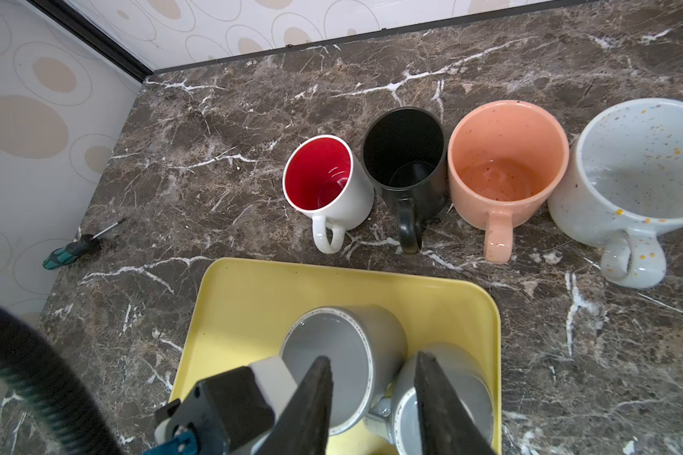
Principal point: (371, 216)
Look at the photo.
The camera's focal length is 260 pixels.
**Give the 3D coordinates of the handle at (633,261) relative to the camera origin, in centimetres, with the axis convention x right, y down, z forward.**
(17.2, 2.6, 17.4)

**Could you estimate how far the black mug is from the gripper's fingertips in each direction? Please give signed x, y, z in centimetres, where the axes are x right, y down, z forward.**
(3.6, -12.3, 21.1)

